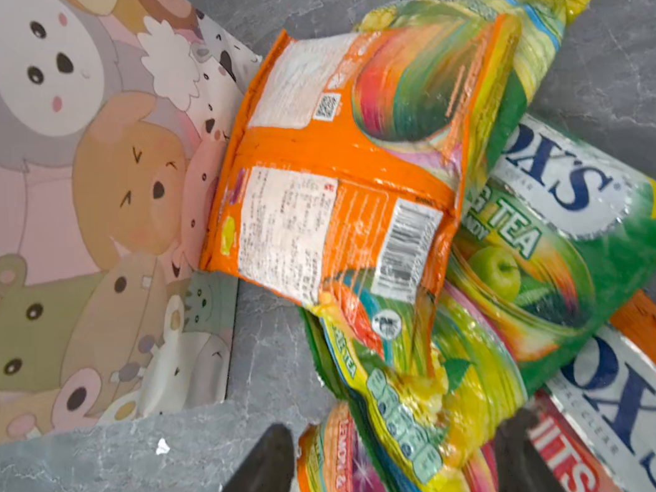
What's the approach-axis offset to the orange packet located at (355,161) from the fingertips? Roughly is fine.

Approx. 0.09 m.

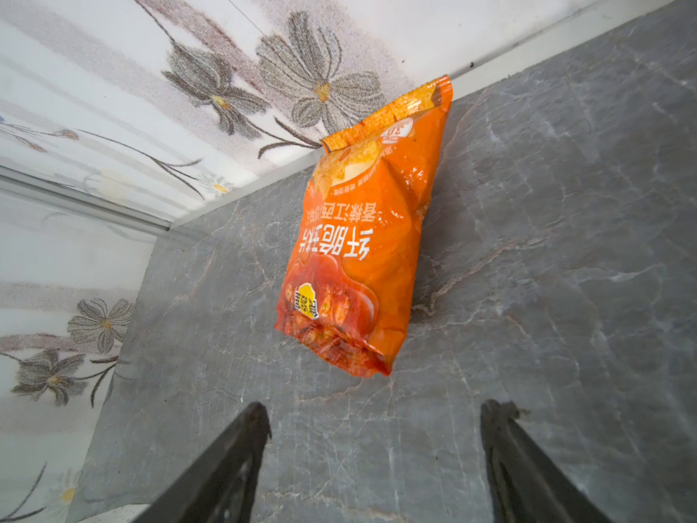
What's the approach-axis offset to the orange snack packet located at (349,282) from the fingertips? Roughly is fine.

Approx. 0.06 m.

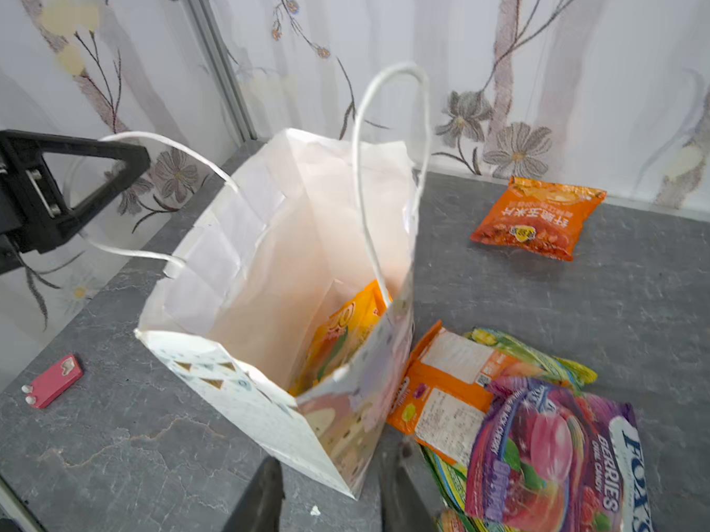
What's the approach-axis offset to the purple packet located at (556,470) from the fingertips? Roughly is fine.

Approx. 0.12 m.

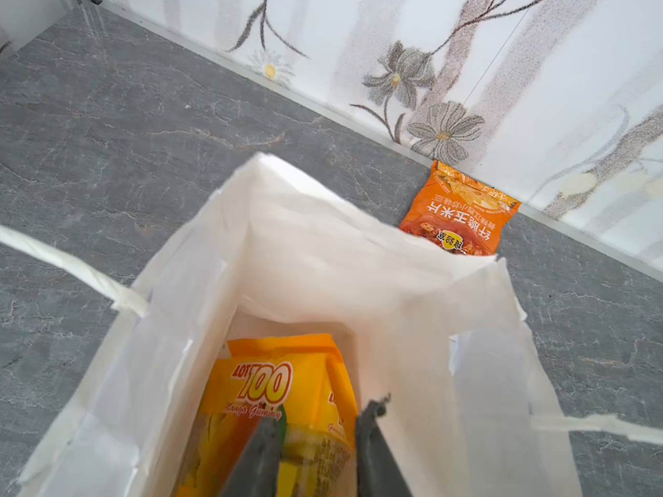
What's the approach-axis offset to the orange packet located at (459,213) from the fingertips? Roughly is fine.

Approx. 0.37 m.

